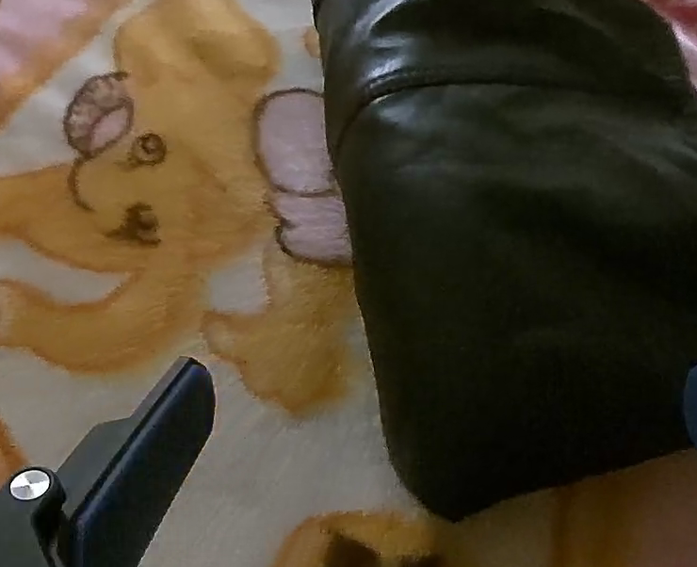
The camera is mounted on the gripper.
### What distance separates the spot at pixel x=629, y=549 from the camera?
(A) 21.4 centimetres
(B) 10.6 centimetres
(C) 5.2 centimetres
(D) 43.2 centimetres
A

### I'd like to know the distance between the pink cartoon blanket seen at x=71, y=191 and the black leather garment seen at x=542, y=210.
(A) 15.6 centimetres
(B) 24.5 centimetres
B

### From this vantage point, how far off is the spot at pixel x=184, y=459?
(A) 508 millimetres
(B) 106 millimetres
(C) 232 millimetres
B

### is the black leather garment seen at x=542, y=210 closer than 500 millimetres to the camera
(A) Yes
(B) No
A

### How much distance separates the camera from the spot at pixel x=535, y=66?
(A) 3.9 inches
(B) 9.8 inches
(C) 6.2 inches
B

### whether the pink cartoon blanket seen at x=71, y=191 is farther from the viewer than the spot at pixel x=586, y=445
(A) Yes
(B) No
A

